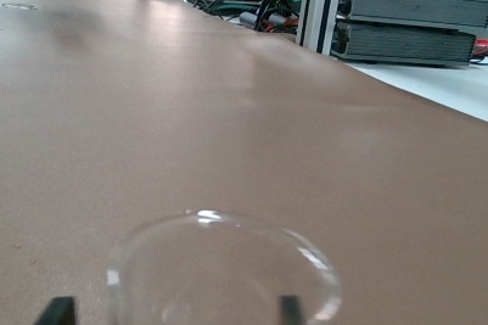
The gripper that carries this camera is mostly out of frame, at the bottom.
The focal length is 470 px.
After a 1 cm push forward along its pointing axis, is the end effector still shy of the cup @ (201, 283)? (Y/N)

Y

